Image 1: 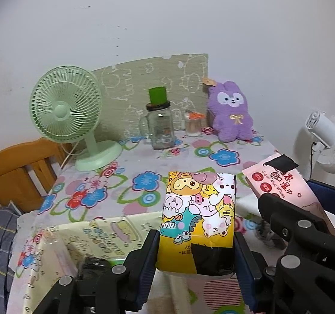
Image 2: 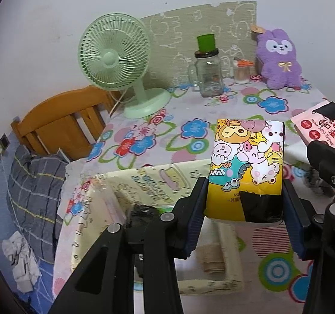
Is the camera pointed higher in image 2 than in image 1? No
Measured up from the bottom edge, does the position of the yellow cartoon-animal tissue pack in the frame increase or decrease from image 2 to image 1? Decrease
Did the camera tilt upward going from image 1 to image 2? No
